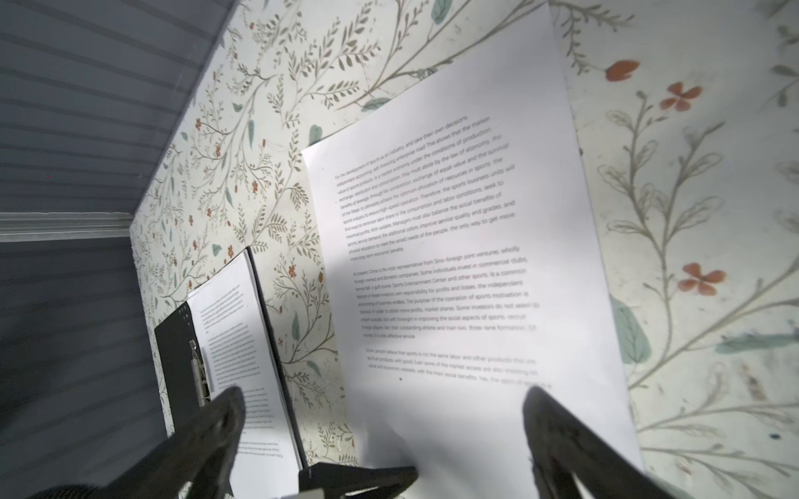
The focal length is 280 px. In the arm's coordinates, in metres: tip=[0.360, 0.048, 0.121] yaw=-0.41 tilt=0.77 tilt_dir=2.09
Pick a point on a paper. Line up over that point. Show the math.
Paper: pixel (470, 300)
Where the gripper would land: (486, 320)
Error right in the picture ≈ -0.010 m
Error up in the picture ≈ 0.011 m
Picture right, in the arm's axes = (cos(yaw), sin(yaw)) = (cos(-0.41), sin(-0.41)) = (0.917, -0.399)
Picture up, in the arm's axes = (-sin(yaw), cos(yaw)) = (0.399, 0.917)
Move = error right × picture right + error up × picture up = -0.010 × (0.917, -0.399) + 0.011 × (0.399, 0.917) = (-0.005, 0.014) m
Target = tip + move = (0.360, 0.048) + (-0.005, 0.014) = (0.355, 0.062) m
Distance to move = √((-0.005)² + 0.014²) = 0.015 m
Already lined up (within 0.02 m)? 0.015 < 0.02, so yes
